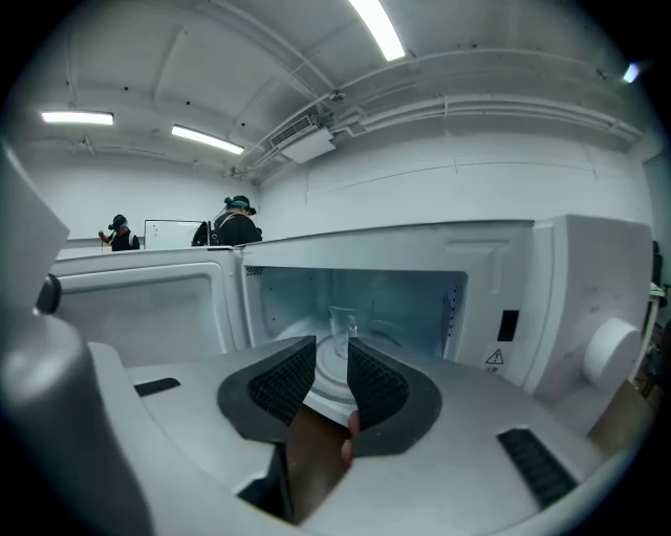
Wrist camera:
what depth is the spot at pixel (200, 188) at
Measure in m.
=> 2.71
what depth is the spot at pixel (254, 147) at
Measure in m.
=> 2.31
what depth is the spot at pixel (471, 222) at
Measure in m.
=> 0.08
